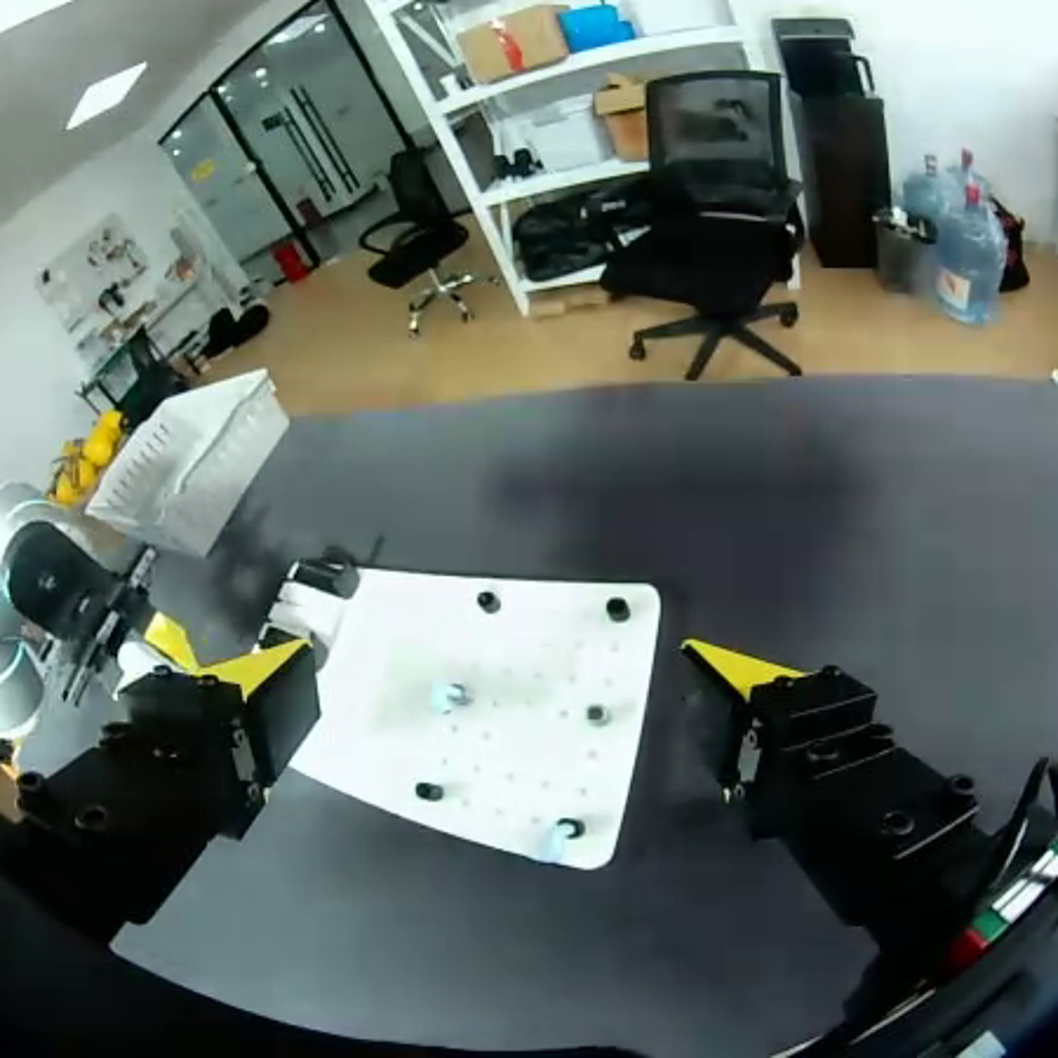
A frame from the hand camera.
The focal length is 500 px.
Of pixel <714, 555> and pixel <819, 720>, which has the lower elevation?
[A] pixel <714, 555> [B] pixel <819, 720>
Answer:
A
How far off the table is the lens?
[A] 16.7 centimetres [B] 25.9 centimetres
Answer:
B
